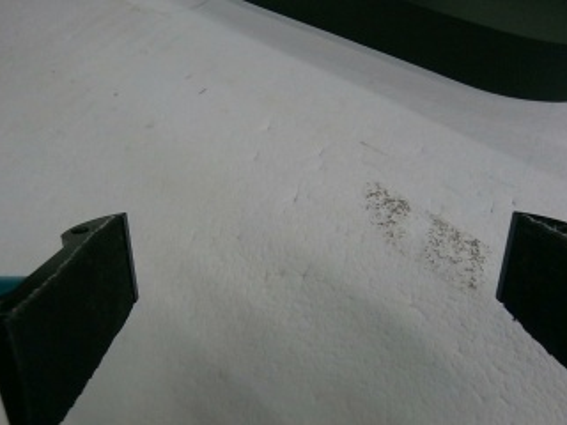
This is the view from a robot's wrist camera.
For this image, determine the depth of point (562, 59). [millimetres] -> It's roughly 169 mm from the lens.
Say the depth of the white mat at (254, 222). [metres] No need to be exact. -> Its depth is about 0.15 m.
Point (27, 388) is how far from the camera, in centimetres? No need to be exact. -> About 6 cm.
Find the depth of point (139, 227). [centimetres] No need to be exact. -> About 15 cm from the camera.
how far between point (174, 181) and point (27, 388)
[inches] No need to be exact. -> Straight line: 4 in.
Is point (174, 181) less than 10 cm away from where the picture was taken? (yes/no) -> no
